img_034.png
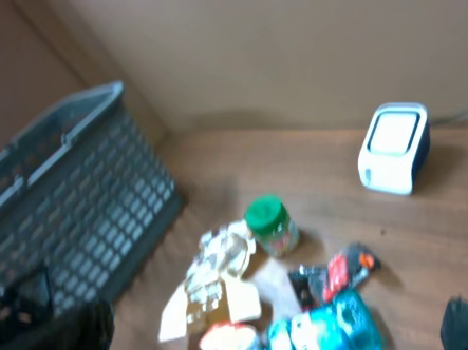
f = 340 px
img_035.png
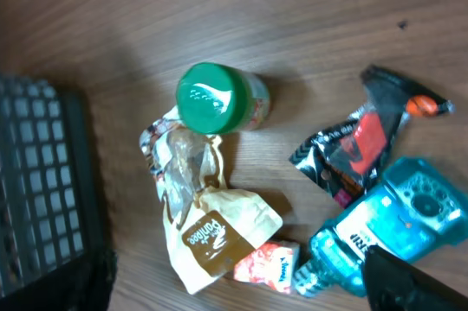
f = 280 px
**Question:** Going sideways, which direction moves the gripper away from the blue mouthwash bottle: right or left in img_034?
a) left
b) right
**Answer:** a) left

